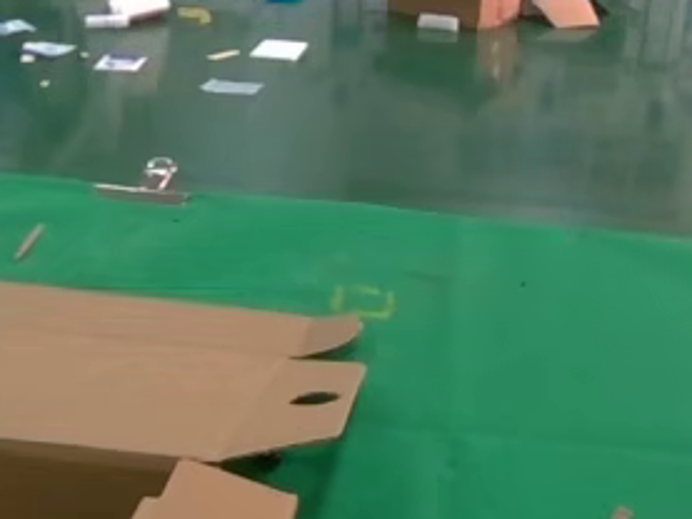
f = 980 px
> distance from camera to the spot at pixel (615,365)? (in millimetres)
About 573 millimetres
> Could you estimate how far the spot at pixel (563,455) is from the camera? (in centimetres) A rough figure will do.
About 50 centimetres
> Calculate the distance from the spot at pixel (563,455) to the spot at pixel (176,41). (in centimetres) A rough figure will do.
About 341 centimetres
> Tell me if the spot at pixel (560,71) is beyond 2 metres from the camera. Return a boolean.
True
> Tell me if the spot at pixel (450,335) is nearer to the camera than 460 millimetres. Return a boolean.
False
